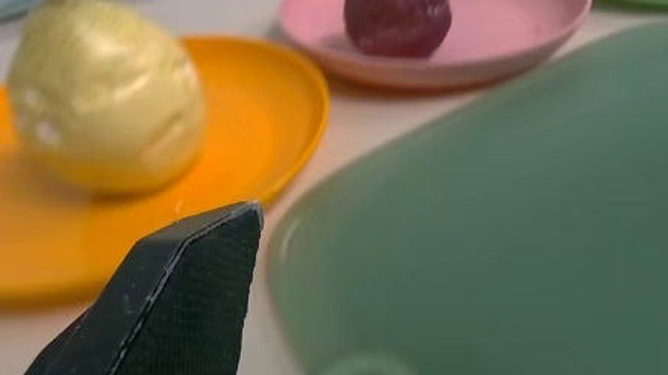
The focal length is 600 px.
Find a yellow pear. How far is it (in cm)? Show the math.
Location: (103, 85)
Edge pixels: (79, 185), (136, 12)
Size in the image = √((136 − 79)² + (185 − 12)²) = 182 px
Real size ≈ 7.2 cm
Depth = focal length × real size / size in the image = 600 × 7.2 / 182 = 23.7 cm
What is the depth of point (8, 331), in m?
0.204
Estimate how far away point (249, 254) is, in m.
0.095
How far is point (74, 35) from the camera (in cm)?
21.8
